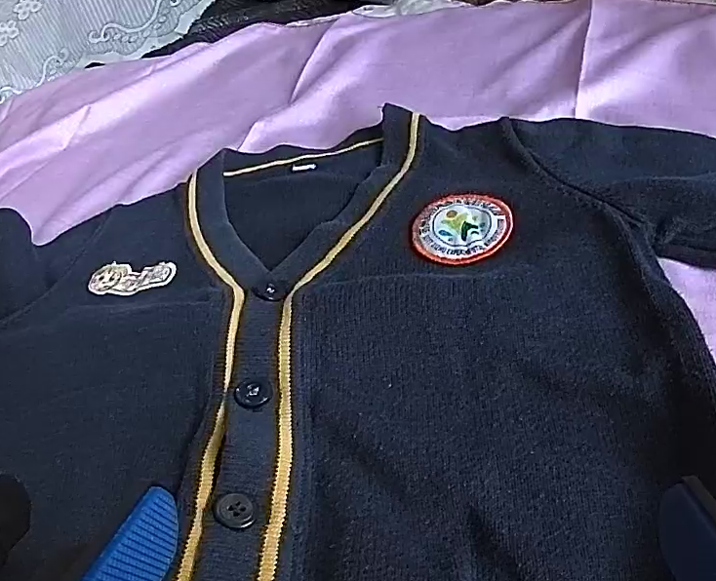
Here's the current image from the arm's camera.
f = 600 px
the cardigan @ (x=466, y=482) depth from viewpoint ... 7.2 inches
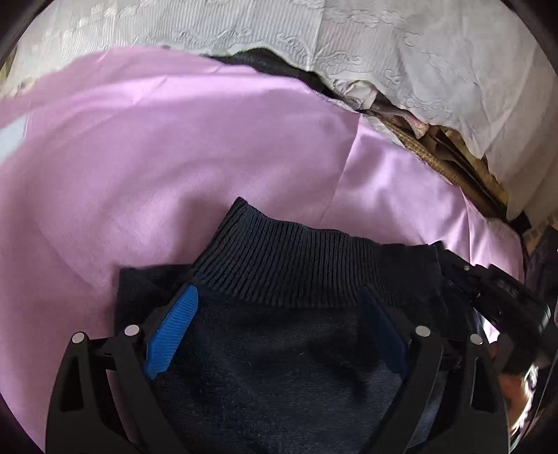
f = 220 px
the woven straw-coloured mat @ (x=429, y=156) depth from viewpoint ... 15.2 inches
